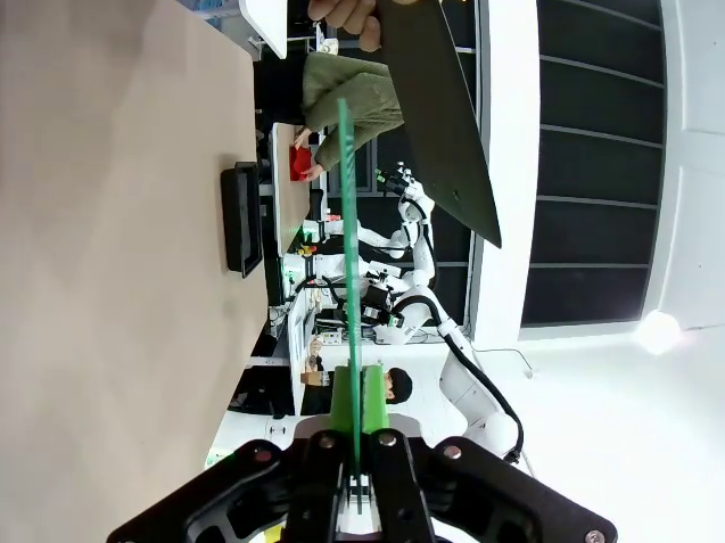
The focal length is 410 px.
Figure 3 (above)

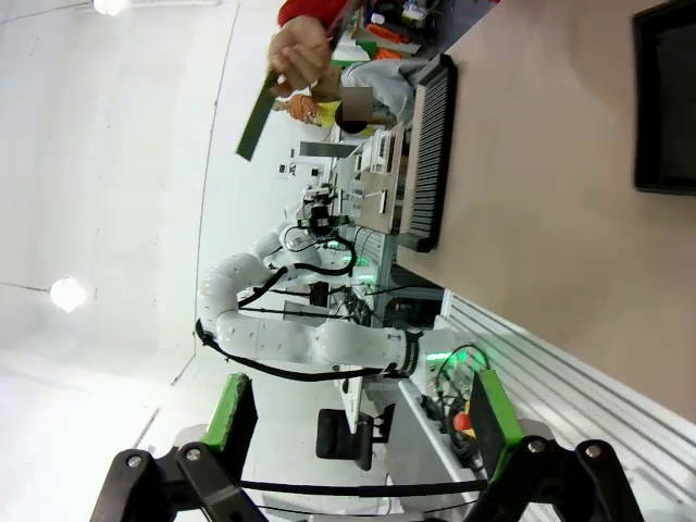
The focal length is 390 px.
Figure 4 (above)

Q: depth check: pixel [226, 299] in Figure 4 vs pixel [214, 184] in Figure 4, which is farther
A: pixel [214, 184] in Figure 4
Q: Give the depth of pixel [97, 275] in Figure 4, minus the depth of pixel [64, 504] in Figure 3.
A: 15.4 feet
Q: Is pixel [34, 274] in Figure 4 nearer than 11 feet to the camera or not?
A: no
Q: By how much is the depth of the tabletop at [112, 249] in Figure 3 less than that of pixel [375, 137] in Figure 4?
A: 6.8 feet
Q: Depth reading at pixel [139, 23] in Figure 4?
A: 14.0 feet
